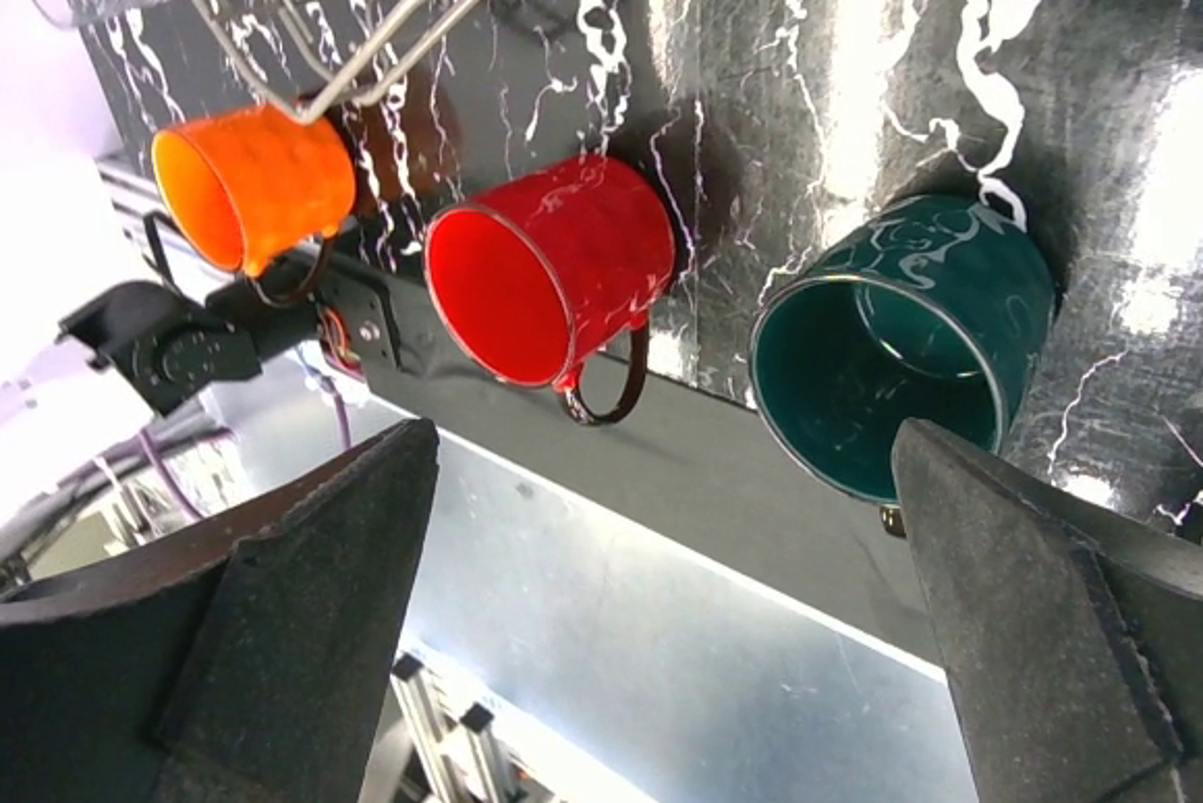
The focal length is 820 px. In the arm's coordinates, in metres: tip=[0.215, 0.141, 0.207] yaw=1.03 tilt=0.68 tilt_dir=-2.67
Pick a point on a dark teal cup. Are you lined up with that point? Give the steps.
Dark teal cup: at (915, 326)
Spot straight below the gripper: (982, 145)
Offset right in the image ≈ -0.013 m
Offset up in the image ≈ -0.078 m
Image right, in the arm's axes = (cos(yaw), sin(yaw)) = (cos(1.03), sin(1.03)) = (0.515, 0.857)
Image up, in the arm's axes = (-sin(yaw), cos(yaw)) = (-0.857, 0.515)
Move = offset right · image right + offset up · image up = -0.013 · (0.515, 0.857) + (-0.078) · (-0.857, 0.515) = (0.060, -0.051) m
Goal = tip + move = (0.215, 0.141) + (0.060, -0.051) = (0.275, 0.090) m
Length of the move = √(0.060² + (-0.051)²) = 0.079 m
Lined up (within 0.02 m)? 0.079 ≥ 0.02, so no
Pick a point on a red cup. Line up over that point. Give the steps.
Red cup: at (550, 264)
Spot straight below the gripper: (982, 145)
Offset right in the image ≈ -0.138 m
Offset up in the image ≈ -0.052 m
Image right, in the arm's axes = (cos(yaw), sin(yaw)) = (cos(1.03), sin(1.03)) = (0.515, 0.857)
Image up, in the arm's axes = (-sin(yaw), cos(yaw)) = (-0.857, 0.515)
Move = offset right · image right + offset up · image up = -0.138 · (0.515, 0.857) + (-0.052) · (-0.857, 0.515) = (-0.027, -0.145) m
Goal = tip + move = (0.215, 0.141) + (-0.027, -0.145) = (0.188, -0.004) m
Length of the move = √((-0.027)² + (-0.145)²) = 0.147 m
Lined up before the move (within 0.02 m)? 0.147 ≥ 0.02, so no
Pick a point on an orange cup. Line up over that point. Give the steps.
Orange cup: at (252, 181)
Spot straight below the gripper: (982, 145)
Offset right in the image ≈ -0.378 m
Offset up in the image ≈ -0.068 m
Image right, in the arm's axes = (cos(yaw), sin(yaw)) = (cos(1.03), sin(1.03)) = (0.515, 0.857)
Image up, in the arm's axes = (-sin(yaw), cos(yaw)) = (-0.857, 0.515)
Move = offset right · image right + offset up · image up = -0.378 · (0.515, 0.857) + (-0.068) · (-0.857, 0.515) = (-0.136, -0.359) m
Goal = tip + move = (0.215, 0.141) + (-0.136, -0.359) = (0.079, -0.218) m
Length of the move = √((-0.136)² + (-0.359)²) = 0.384 m
Lined up before the move (within 0.02 m)? 0.384 ≥ 0.02, so no
